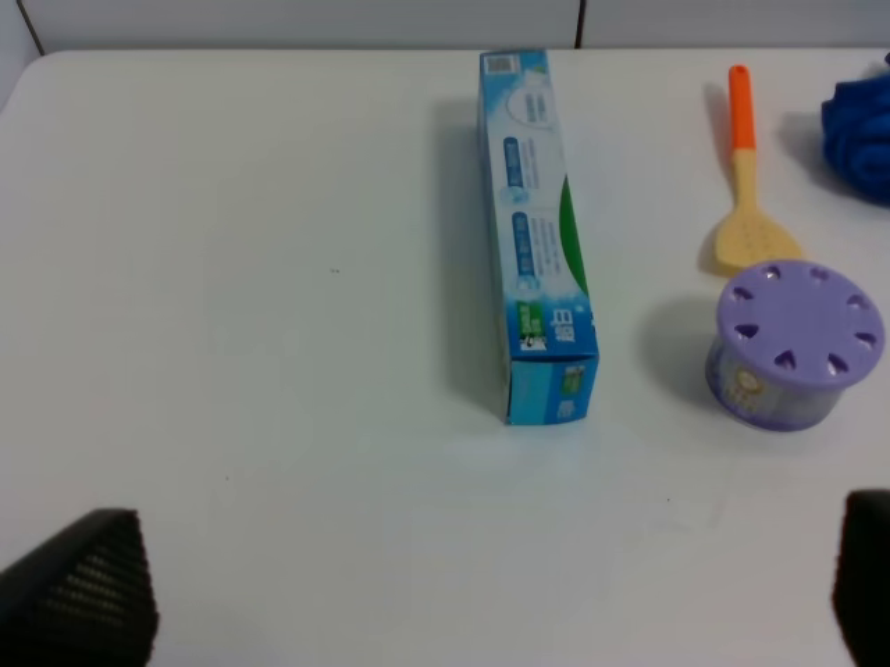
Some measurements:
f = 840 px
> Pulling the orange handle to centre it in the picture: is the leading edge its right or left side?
Left.
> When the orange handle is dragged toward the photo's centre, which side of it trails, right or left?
Right.
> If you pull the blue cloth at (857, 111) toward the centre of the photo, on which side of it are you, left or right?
Left.
